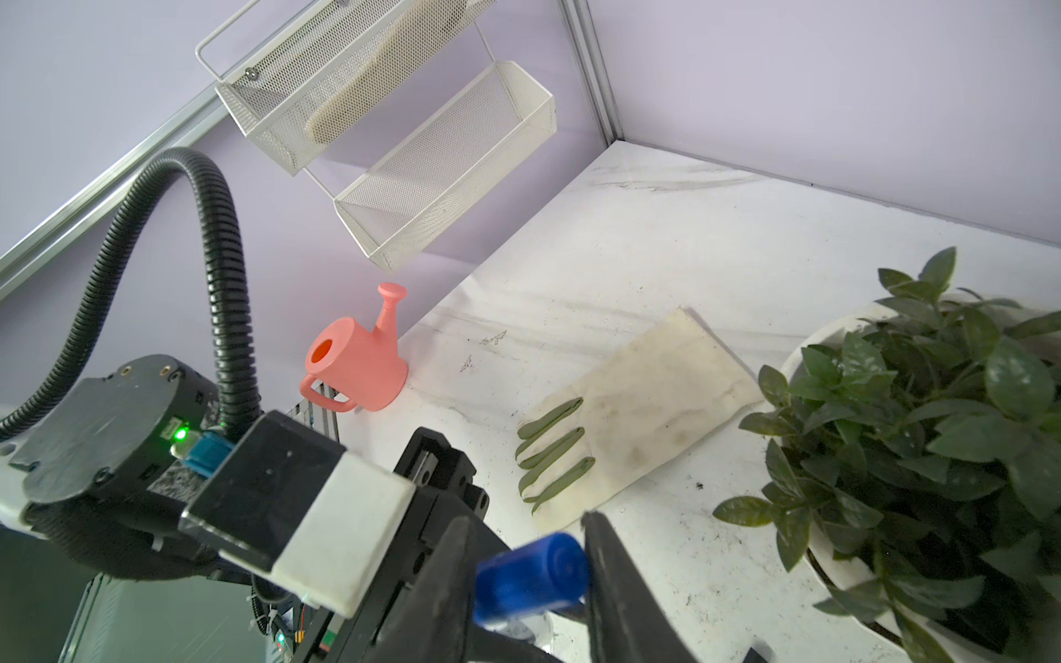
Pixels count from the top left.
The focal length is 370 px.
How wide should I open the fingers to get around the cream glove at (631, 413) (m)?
The cream glove at (631, 413): about 0.125 meters.

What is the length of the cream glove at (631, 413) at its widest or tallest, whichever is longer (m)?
That's around 0.258 meters.

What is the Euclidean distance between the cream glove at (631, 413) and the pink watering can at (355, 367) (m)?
About 0.393 meters, straight-line.

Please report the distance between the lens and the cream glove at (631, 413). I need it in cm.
I'd say 38.4 centimeters.

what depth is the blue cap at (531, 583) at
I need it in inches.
The camera is 3.3 inches from the blue cap at (531, 583).

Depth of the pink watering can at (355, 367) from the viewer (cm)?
That's 54.5 centimeters.

